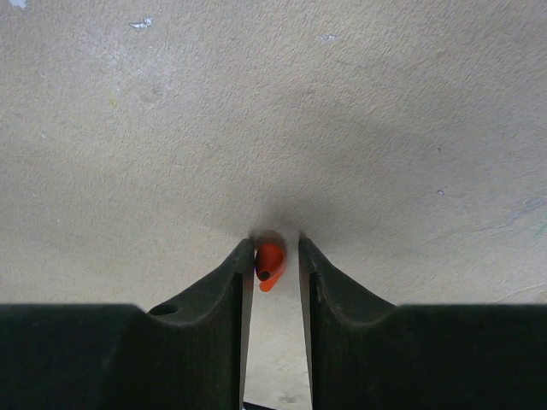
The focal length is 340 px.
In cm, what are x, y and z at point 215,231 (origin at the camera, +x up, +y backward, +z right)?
(-1.0, -15.0, -2.8)

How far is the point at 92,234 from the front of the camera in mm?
157

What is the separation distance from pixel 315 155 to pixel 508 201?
0.254 ft

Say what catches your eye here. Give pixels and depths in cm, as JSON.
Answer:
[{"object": "tiny red-orange earbud", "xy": [270, 263], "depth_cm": 14.9}]

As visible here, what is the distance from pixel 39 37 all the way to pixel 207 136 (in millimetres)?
59

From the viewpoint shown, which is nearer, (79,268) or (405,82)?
(405,82)

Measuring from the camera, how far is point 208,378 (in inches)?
2.47

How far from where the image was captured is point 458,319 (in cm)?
3.3

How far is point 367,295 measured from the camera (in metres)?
0.084

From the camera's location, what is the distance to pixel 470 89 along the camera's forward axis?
10.4cm

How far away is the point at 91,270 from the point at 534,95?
0.204 meters

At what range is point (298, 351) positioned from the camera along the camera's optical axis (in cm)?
20.9

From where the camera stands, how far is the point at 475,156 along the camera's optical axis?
11.8 cm

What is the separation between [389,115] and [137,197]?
0.343 feet

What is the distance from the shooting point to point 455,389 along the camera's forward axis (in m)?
0.029

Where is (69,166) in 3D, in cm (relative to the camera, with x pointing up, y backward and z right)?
(1.7, -13.4, -8.4)

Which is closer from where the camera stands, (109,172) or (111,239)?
(109,172)

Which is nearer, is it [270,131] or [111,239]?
[270,131]
